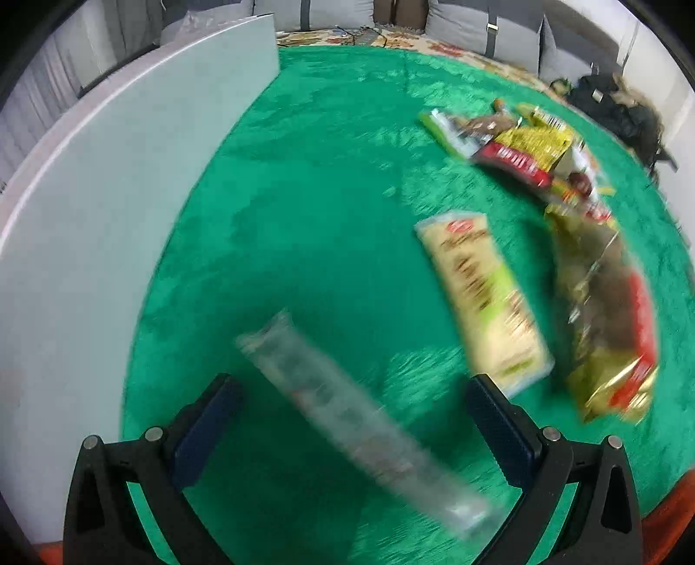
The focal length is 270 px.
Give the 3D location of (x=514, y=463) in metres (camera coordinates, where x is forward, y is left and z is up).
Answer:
(0.060, -0.051, -0.052)

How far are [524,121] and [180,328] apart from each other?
406 millimetres

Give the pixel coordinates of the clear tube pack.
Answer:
[361,430]

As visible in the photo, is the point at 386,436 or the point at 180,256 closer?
the point at 386,436

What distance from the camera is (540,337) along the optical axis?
0.13 meters

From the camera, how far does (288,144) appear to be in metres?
0.18

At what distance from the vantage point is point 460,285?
13.1 cm

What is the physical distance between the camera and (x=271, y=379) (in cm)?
11.6

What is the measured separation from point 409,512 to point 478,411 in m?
0.06

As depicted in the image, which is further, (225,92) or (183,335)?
(225,92)

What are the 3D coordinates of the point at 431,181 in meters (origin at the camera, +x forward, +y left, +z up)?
(0.170, -0.057, 0.082)

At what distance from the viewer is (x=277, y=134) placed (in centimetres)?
19.0

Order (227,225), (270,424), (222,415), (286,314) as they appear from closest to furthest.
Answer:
(222,415) < (270,424) < (286,314) < (227,225)

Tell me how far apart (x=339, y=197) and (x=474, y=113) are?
0.729ft

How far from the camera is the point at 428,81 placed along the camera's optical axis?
261mm

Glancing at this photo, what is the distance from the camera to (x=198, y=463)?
2.50 inches

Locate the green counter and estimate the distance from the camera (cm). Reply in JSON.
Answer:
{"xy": [330, 183], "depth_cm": 16.5}

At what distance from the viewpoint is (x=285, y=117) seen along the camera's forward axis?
20.4 centimetres

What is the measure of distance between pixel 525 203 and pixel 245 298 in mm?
211
